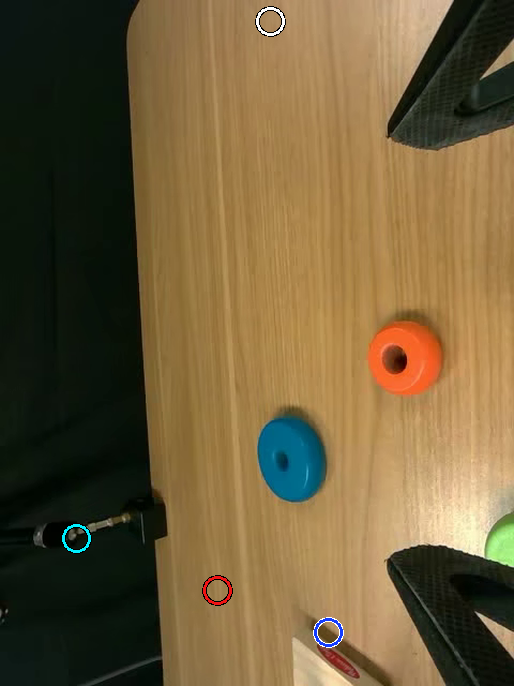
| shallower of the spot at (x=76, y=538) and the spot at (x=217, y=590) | spot at (x=217, y=590) |
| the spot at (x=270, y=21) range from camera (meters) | 0.342 |
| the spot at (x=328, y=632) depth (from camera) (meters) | 0.327 |
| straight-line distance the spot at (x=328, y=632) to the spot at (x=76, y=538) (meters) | 0.371 |
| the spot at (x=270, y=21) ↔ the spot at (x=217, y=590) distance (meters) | 0.560 |
